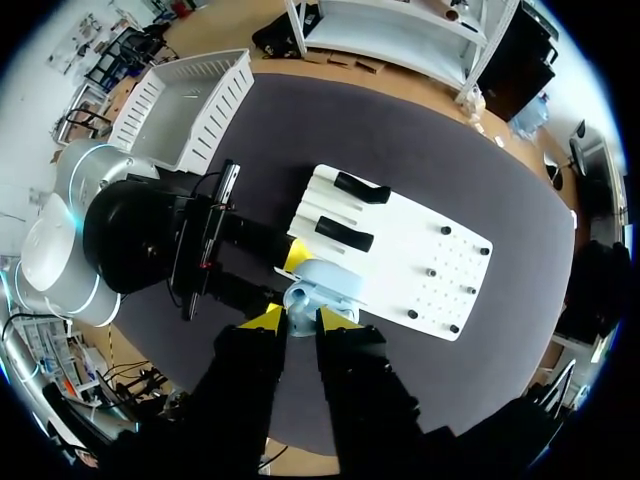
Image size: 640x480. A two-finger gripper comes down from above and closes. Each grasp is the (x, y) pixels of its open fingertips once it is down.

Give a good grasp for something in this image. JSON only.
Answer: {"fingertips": [[337, 250], [350, 219]]}

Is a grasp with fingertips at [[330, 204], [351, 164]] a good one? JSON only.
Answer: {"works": true}

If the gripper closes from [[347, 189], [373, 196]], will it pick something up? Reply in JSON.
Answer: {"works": false, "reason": "too_narrow"}

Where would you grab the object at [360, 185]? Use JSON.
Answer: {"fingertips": [[354, 206], [366, 177]]}

